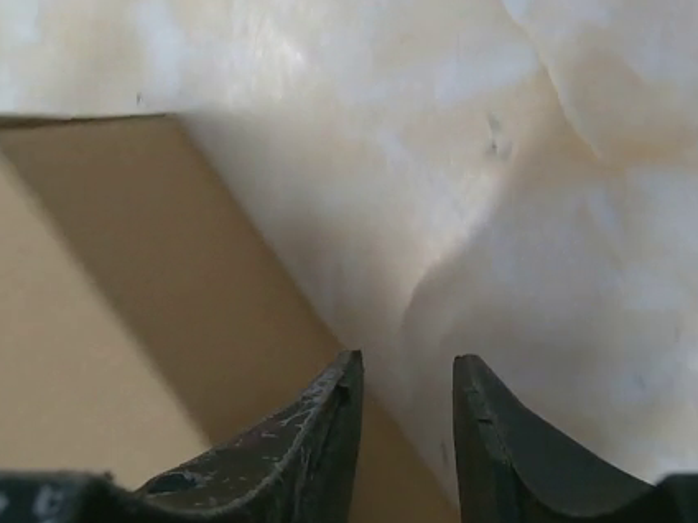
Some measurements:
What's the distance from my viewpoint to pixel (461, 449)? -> 12.8 centimeters
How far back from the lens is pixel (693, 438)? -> 14.6 centimeters
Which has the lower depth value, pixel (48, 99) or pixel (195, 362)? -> pixel (195, 362)
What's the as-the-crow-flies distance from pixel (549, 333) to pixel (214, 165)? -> 9.8 centimeters
